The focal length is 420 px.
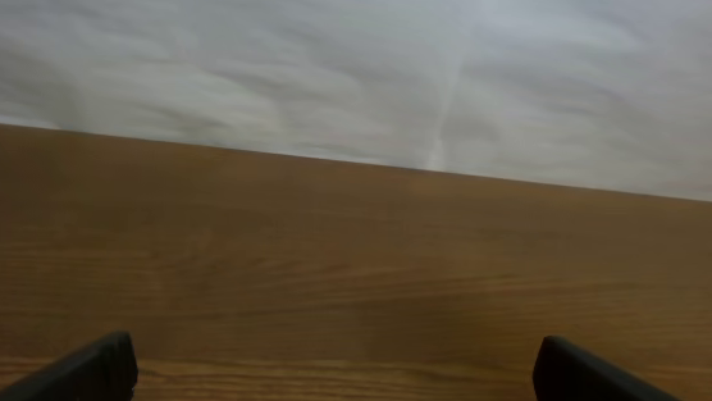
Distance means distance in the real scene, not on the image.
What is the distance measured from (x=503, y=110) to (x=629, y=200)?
0.294 m

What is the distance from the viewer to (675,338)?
0.423m

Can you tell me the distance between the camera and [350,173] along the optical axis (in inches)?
24.37

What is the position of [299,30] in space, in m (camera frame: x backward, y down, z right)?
(-0.549, -0.226, -0.076)

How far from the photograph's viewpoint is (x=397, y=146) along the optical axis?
659 millimetres

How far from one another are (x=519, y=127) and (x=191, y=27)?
0.505 meters

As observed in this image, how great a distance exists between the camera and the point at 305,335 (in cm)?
32.9

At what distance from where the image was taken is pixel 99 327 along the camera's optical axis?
0.958ft

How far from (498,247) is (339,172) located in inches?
9.58

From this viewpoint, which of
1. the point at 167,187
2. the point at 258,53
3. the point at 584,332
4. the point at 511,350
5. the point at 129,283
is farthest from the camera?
the point at 258,53

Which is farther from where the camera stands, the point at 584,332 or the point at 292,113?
the point at 292,113

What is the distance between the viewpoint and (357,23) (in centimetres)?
55.7

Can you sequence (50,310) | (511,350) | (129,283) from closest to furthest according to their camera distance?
(50,310) → (129,283) → (511,350)

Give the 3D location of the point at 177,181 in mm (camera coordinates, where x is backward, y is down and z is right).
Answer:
(-500, -24, -221)

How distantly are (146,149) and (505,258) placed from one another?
488 mm

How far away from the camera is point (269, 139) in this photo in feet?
2.035

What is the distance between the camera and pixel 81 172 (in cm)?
47.3

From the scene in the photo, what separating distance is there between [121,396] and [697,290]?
63.3cm

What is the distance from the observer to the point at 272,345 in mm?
313

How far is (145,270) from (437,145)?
46.9 cm

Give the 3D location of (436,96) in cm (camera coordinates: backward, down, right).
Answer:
(-62.7, -15.4, 11.8)

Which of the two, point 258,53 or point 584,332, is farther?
point 258,53
